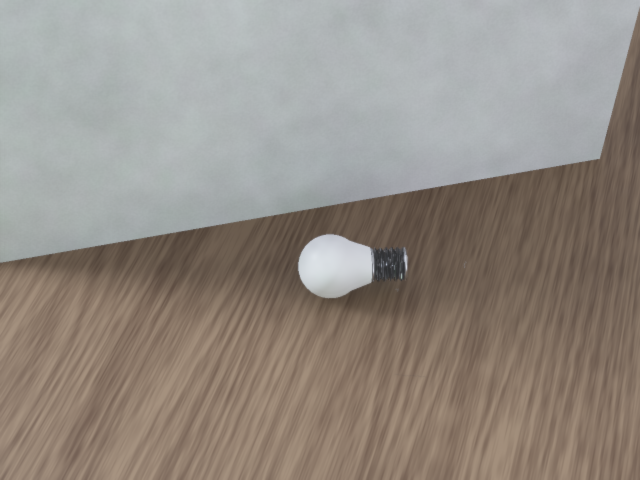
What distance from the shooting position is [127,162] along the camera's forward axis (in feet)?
1.299

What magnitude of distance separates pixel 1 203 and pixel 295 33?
0.112 meters

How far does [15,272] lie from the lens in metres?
0.411

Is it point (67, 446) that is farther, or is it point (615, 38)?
point (615, 38)

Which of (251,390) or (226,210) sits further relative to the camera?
(226,210)

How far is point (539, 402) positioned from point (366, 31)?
130 millimetres

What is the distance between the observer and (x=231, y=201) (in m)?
0.422

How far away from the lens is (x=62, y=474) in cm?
35.6

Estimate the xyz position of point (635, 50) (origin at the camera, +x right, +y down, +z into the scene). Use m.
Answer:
(0.133, -0.080, 0.504)

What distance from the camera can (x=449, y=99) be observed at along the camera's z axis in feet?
1.359

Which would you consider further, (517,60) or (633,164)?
(633,164)

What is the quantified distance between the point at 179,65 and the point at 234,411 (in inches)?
4.29

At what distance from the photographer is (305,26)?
375mm

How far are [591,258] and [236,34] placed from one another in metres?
0.149

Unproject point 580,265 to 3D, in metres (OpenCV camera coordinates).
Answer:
(0.091, 0.009, 0.419)

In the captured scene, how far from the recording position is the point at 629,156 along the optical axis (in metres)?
0.459

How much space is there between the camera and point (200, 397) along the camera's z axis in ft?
1.235
